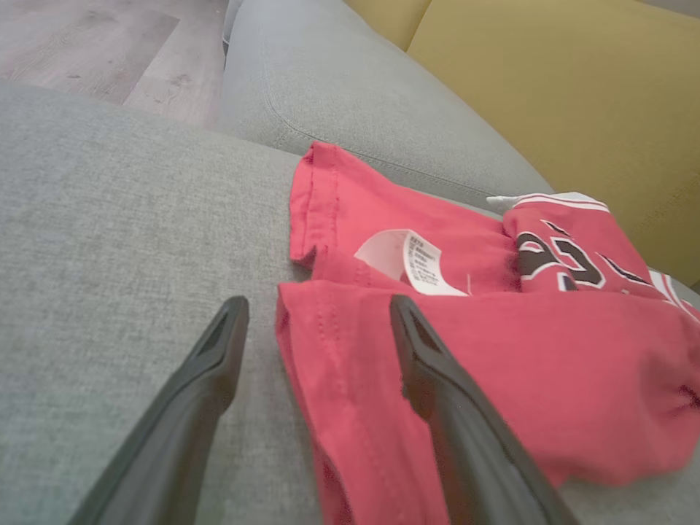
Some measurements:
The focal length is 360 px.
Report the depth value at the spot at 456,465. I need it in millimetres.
Approximately 67 millimetres.

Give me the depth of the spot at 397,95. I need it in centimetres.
Approximately 56.8 centimetres.

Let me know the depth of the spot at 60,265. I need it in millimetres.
Approximately 102 millimetres.

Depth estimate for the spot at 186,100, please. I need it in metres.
Approximately 1.099 metres.

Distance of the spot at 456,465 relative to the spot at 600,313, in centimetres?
Approximately 11.1 centimetres.

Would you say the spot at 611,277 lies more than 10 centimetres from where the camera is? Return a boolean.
True

